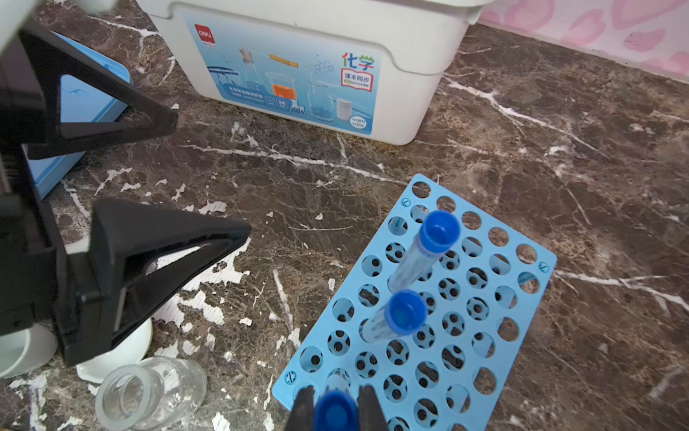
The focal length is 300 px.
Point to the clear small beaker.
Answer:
(150, 394)

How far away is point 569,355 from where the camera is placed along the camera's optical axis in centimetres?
26.2

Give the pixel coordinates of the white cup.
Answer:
(9,352)

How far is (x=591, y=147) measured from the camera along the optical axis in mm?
357

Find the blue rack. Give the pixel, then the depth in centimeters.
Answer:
(491, 310), 21.6 centimeters

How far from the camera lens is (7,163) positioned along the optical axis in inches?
4.25

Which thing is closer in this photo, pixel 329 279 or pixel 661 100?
pixel 329 279

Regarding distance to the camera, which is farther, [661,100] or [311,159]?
[661,100]

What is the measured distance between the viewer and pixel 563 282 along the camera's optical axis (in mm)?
290

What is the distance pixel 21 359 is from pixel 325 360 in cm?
23.8

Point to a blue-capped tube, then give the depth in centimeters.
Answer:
(336,427), 8.2 centimeters

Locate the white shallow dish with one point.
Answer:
(117, 354)

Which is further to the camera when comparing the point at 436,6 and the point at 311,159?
the point at 311,159

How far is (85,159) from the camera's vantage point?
333mm

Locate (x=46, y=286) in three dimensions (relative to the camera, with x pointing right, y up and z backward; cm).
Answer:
(-10.8, -2.4, -10.1)

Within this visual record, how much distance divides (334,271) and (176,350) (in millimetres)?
157

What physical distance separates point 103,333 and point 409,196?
212 millimetres

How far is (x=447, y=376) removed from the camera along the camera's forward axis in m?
0.20

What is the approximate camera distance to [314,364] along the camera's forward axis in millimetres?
202

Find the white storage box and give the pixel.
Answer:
(325, 5)

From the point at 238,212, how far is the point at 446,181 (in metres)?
0.23

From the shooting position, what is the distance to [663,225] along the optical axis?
0.32 m

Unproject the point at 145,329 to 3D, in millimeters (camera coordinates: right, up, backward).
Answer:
(-170, -91, -240)
